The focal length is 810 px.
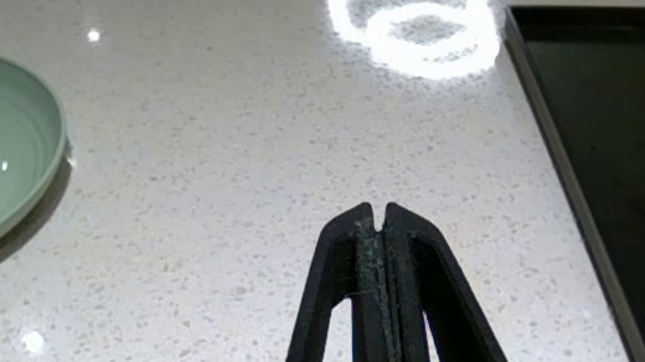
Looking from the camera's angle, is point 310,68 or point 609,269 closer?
point 609,269

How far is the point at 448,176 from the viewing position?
0.479 meters

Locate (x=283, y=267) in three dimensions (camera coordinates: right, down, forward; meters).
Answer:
(-0.021, 0.045, 0.419)

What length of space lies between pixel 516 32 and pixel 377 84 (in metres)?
0.107

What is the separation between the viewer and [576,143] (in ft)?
1.646

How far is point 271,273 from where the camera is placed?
1.363ft

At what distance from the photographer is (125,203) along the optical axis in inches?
17.78

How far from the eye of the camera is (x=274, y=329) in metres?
0.386

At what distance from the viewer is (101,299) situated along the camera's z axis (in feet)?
1.306

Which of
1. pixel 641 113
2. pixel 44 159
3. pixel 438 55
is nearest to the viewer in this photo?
pixel 44 159

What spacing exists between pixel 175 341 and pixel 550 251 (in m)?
0.203

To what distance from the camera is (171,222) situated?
442mm

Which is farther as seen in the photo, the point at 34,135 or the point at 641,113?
the point at 641,113

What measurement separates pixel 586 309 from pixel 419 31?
0.272 m

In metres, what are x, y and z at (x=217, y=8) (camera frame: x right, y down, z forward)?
(-0.078, -0.126, 0.618)

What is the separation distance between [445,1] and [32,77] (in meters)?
0.315

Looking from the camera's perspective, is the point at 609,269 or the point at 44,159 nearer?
the point at 609,269

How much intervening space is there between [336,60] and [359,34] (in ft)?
0.126

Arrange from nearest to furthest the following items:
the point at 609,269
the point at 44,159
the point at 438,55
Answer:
the point at 609,269 < the point at 44,159 < the point at 438,55

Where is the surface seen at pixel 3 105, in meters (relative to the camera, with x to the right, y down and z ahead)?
(-0.192, -0.044, 0.491)

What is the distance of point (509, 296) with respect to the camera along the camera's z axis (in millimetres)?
407

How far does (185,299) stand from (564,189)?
0.742 ft

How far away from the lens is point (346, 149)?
49.6 cm
